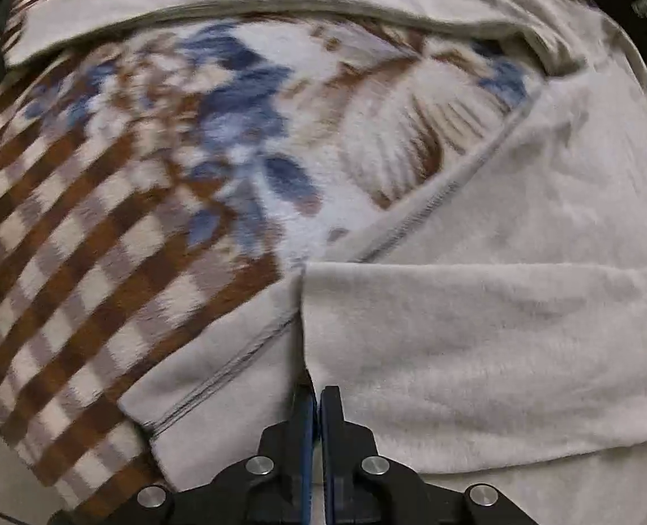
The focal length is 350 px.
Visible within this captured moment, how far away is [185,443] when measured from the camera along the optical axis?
0.105m

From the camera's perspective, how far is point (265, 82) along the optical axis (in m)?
0.147

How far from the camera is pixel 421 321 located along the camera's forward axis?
0.114 meters

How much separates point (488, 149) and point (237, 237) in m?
0.117

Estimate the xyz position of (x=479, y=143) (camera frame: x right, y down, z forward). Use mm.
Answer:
(71, -56, 141)

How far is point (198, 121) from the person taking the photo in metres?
0.140

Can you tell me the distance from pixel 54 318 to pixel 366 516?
14.1cm

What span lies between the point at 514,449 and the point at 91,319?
0.587 feet

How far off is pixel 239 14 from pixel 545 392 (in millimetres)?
245

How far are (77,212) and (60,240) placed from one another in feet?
0.048

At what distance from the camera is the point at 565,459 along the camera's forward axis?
11.1 cm

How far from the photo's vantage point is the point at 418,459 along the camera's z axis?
0.352 ft

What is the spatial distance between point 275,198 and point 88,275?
0.084 m

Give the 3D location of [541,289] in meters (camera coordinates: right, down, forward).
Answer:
(0.086, 0.008, 0.118)

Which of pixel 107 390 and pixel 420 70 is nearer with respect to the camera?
pixel 107 390

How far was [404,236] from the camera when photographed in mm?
128

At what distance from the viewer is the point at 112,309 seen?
0.386 feet

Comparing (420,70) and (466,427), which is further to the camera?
(420,70)

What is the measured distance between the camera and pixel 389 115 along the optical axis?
0.145 m

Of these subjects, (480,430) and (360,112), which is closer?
(480,430)

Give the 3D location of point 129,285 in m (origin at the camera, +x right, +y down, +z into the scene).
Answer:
(-0.075, 0.007, 0.120)
